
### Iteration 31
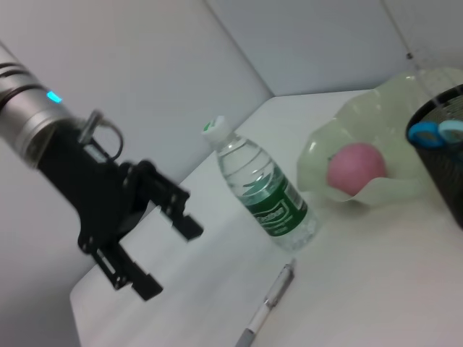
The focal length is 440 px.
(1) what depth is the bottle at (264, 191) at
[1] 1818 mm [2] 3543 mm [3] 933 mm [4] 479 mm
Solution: 4
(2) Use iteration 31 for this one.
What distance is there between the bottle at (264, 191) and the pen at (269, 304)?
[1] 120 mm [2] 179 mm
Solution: 1
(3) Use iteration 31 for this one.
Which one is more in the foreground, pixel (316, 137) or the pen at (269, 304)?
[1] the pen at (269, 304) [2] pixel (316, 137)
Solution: 1

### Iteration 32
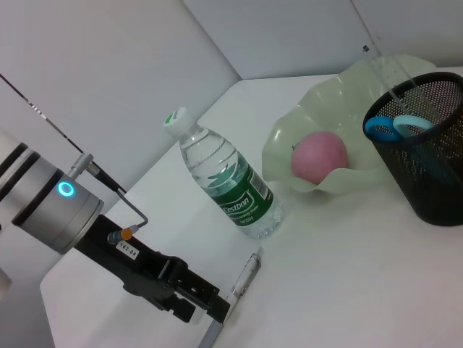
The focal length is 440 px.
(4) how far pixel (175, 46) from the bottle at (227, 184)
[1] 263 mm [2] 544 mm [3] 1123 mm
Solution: 2

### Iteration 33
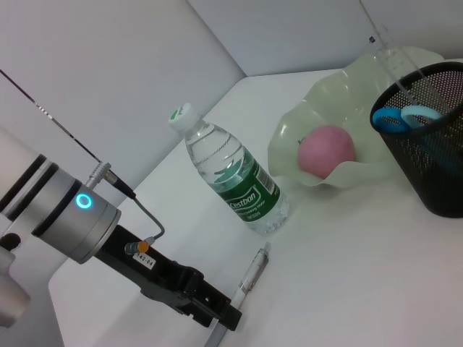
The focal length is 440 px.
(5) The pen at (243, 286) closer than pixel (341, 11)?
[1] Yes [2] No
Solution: 1
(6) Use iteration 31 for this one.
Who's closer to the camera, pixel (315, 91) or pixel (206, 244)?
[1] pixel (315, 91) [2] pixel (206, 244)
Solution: 2

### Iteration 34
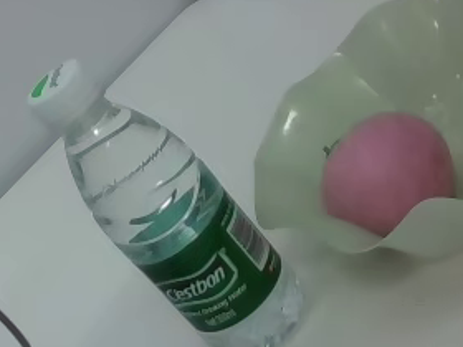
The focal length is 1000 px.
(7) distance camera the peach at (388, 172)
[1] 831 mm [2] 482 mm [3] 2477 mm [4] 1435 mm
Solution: 2
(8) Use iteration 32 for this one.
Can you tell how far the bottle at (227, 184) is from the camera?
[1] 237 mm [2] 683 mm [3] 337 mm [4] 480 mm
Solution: 4
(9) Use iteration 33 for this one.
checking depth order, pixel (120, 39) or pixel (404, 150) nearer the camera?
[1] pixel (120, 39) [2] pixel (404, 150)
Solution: 2
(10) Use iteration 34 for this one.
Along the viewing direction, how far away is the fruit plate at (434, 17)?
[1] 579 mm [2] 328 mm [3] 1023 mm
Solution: 1
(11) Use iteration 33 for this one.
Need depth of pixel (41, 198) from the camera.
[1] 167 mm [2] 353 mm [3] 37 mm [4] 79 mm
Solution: 2
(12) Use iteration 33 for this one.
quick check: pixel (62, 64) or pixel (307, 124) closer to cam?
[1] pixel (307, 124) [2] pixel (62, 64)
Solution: 1
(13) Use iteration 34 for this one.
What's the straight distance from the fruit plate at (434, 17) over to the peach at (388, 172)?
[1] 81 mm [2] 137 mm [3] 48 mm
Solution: 2
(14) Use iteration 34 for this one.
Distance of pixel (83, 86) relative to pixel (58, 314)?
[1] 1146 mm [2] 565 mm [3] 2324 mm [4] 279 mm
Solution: 4
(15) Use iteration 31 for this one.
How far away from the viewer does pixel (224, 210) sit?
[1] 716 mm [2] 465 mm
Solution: 1
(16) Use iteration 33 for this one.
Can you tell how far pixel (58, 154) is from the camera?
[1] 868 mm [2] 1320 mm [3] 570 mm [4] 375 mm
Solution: 1
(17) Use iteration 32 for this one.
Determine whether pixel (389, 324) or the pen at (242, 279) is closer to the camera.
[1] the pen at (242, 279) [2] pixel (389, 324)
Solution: 2
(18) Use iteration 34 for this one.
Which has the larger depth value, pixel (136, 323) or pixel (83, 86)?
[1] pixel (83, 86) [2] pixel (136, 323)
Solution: 2
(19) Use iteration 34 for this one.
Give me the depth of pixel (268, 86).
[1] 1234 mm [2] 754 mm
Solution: 2
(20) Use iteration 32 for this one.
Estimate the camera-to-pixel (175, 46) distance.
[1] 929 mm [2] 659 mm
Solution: 1
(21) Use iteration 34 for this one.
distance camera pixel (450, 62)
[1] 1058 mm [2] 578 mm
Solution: 2
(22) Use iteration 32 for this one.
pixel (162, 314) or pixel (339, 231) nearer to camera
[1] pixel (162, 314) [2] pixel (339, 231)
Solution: 2
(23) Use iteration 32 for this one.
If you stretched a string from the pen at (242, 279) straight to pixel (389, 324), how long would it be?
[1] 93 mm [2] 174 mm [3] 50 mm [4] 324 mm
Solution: 2
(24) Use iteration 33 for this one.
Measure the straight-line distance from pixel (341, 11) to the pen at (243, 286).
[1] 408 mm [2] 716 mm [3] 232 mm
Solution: 1
